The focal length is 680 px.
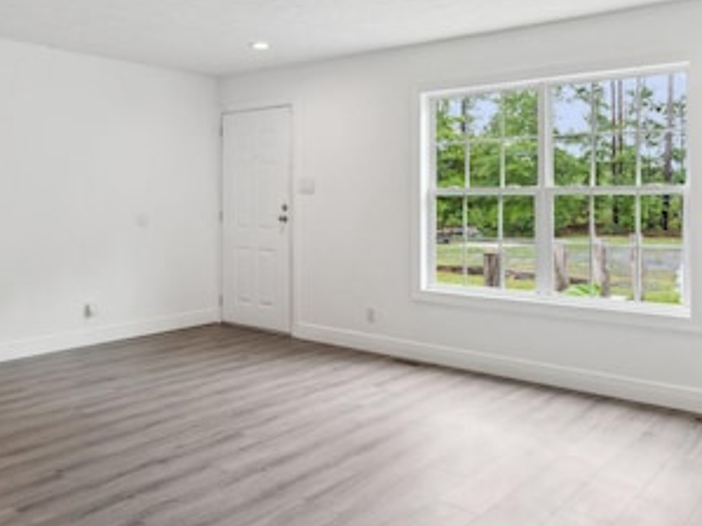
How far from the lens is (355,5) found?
415 centimetres

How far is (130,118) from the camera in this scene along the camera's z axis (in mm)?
5911

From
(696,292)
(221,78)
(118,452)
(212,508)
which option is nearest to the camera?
(212,508)

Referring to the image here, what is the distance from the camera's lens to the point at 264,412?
411 cm

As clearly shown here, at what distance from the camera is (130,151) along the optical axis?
5.94 metres

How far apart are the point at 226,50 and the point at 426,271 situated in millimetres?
2399

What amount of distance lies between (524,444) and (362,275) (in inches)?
93.8

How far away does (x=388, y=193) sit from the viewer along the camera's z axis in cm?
558

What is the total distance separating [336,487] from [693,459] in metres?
1.80

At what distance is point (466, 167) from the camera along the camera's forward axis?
208 inches

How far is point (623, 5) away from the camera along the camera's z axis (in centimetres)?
426

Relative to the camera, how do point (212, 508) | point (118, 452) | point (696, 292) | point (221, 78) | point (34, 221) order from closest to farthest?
point (212, 508) < point (118, 452) < point (696, 292) < point (34, 221) < point (221, 78)

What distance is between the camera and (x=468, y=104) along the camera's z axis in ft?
17.3

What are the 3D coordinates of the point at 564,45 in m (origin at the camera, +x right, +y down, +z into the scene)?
(1.42, -1.48, 4.62)

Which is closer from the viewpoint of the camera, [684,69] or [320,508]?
[320,508]

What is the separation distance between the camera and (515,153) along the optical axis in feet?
16.5

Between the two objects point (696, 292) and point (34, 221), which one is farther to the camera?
point (34, 221)

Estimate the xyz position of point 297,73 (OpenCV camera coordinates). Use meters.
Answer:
(-0.50, -1.72, 6.04)

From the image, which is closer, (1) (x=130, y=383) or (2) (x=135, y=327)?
(1) (x=130, y=383)

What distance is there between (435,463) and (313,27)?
2963mm

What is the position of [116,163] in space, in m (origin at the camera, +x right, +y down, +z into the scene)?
(-2.09, -0.89, 5.84)

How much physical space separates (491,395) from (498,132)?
1.90m

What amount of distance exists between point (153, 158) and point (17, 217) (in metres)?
1.40
